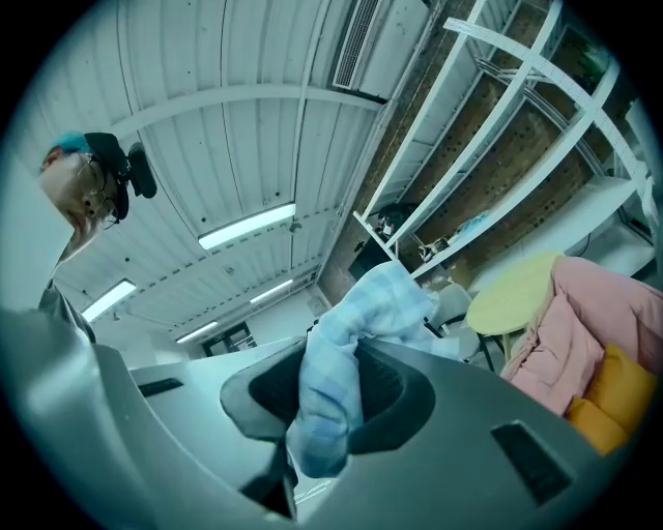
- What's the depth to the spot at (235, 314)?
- 14.4 ft.
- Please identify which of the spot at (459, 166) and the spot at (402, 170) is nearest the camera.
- The spot at (459, 166).
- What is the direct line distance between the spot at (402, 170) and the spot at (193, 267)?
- 10.4 ft.
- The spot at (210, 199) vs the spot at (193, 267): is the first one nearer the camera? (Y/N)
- Y.
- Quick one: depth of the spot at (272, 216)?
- 6.0 ft.
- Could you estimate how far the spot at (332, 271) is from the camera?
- 15.7 ft.
